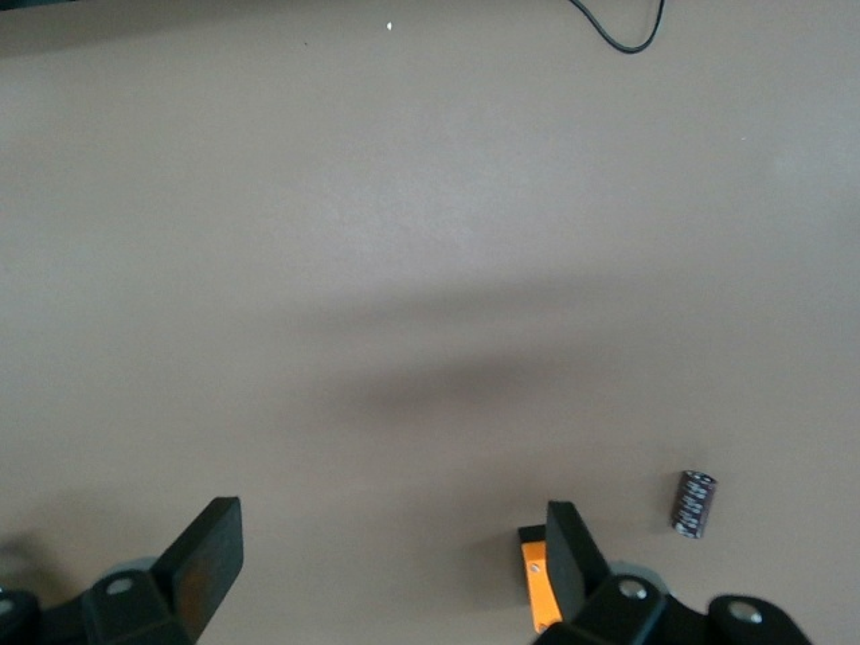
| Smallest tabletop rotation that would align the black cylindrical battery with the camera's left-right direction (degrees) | 80 |
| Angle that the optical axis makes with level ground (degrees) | 82 |
